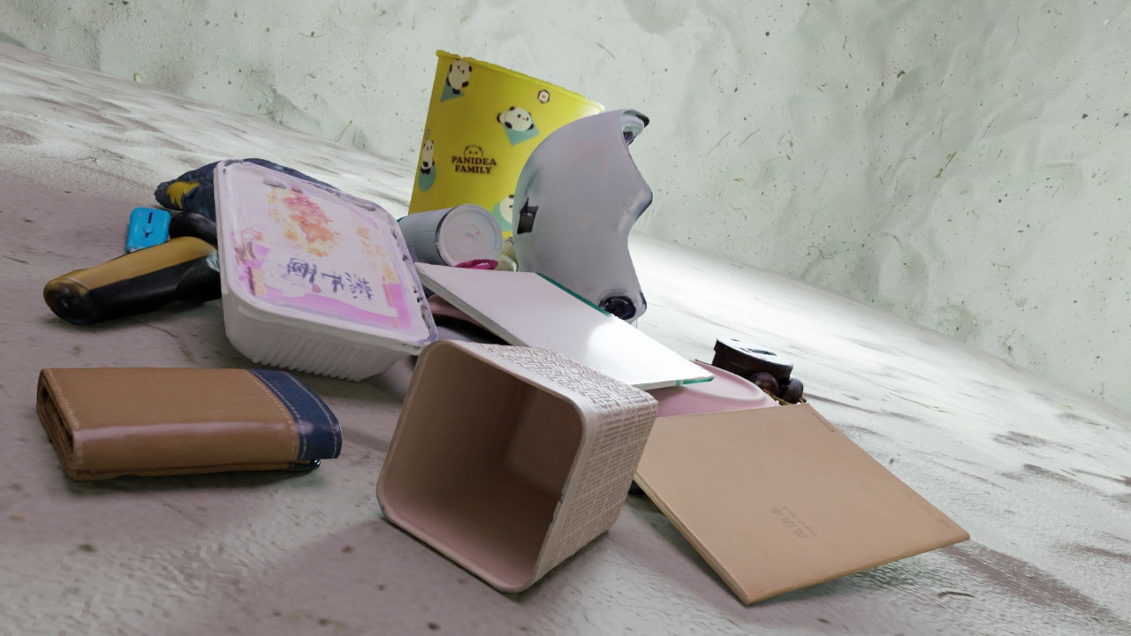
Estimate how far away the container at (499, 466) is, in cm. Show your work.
Opposite edges: (396, 423), (622, 508)
Actual span across the view ≈ 12.0 cm
Span in pixels = √((622 - 396)² + (508 - 423)²) = 241 px
Focal length ≈ 810 px
Distance from the camera = focal length · actual span / span in pixels = 810 · 12.0 / 241 = 40.3 cm
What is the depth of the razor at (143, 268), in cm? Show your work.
Opposite edges: (43, 292), (219, 257)
Actual span across the view ≈ 12.0 cm
Span in pixels = √((219 - 43)² + (292 - 257)²) = 179 px
Distance from the camera = focal length · actual span / span in pixels = 810 · 12.0 / 179 = 54.3 cm
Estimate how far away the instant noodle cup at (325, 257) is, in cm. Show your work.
Opposite edges: (222, 313), (431, 313)
Actual span across the view ≈ 14.1 cm
Span in pixels = 431 - 222 = 209 px
Distance from the camera = focal length · actual span / span in pixels = 810 · 14.1 / 209 = 54.6 cm
